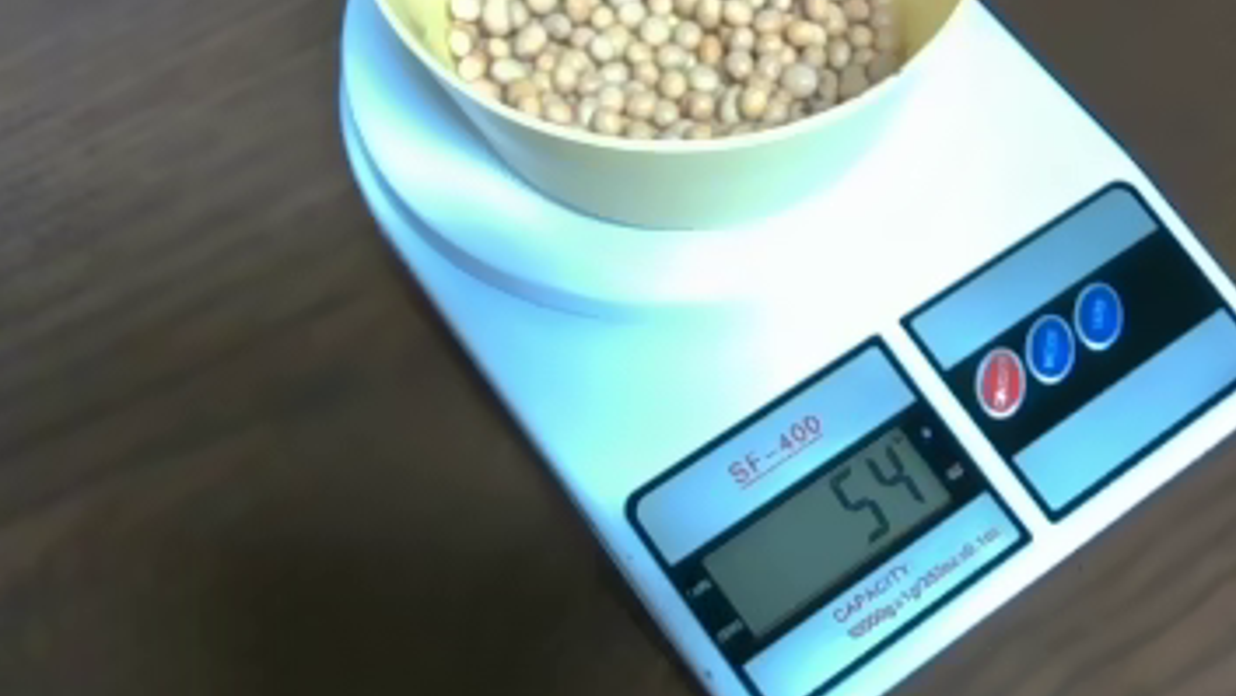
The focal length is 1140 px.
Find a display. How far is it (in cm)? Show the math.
Location: (849, 515)
Edges: (731, 599), (926, 462)
Apparent size = sqrt((926 - 731)^2 + (599 - 462)^2) = 238 px
True size: about 5.1 cm
Distance from the camera = focal length * true size / apparent size = 1140 * 5.1 / 238 = 24.4 cm
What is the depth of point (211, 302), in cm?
26.7
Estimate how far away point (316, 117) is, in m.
0.287
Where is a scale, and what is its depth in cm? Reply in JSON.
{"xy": [856, 400], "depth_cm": 24.4}
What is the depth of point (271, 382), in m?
0.261
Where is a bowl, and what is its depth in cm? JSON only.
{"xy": [677, 183], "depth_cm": 21.4}
